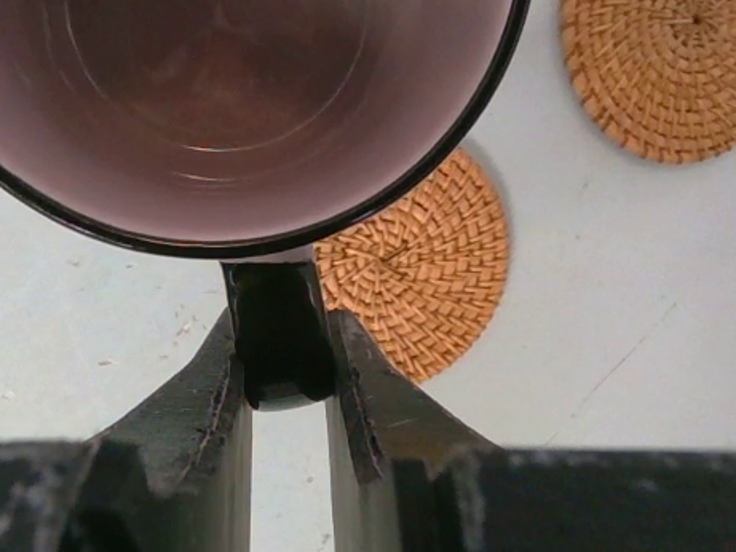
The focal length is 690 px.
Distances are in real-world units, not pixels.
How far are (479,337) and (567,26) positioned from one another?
0.393ft

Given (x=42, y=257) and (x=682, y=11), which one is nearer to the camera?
(x=42, y=257)

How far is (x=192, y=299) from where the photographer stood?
234mm

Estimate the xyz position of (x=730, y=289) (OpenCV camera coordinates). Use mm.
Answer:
(148, 5, 299)

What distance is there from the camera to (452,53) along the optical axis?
4.45 inches

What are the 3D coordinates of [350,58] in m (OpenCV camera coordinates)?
(-0.005, -0.053, 0.165)

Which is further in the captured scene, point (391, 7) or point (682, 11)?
point (682, 11)

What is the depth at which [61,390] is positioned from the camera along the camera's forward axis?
0.740ft

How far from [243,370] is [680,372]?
24.1cm

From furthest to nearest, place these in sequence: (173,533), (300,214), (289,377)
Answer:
(289,377) > (300,214) > (173,533)

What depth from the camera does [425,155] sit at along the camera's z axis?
3.80 inches

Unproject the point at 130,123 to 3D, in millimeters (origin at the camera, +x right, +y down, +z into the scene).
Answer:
(-53, -34, 148)

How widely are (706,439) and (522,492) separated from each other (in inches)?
12.23

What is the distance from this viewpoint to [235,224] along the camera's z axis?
0.10 metres

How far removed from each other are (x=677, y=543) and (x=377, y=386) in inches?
2.64

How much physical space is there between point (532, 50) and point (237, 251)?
199 mm

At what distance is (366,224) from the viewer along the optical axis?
0.24 m

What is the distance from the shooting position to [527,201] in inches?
10.46

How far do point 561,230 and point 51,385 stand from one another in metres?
0.20

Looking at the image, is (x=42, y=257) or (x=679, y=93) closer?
(x=42, y=257)

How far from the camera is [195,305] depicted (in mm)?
235

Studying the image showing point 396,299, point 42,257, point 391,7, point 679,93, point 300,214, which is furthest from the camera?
point 679,93

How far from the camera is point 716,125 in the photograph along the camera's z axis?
0.920ft
